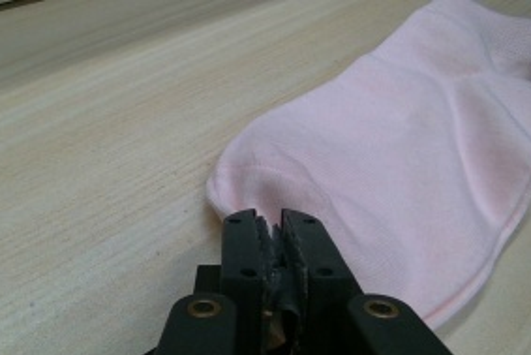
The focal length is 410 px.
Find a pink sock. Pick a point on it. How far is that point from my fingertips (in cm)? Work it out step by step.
Where the fingertips would meet: at (267, 252), depth: about 11.4 cm
Pink sock: at (413, 153), depth: about 13.7 cm
Forward = object depth - fingertip depth = 13.7 - 11.4 = 2.3 cm
Right of the fingertips: about 5.2 cm
Down from the fingertips: about -3.2 cm
Straight-line distance = sqrt(forward^2 + right^2 + down^2) = sqrt(2.3^2 + 5.2^2 + (-3.2)^2) = 6.5 cm
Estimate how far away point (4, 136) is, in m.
0.129
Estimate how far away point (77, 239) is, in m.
0.114
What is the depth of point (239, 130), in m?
0.144
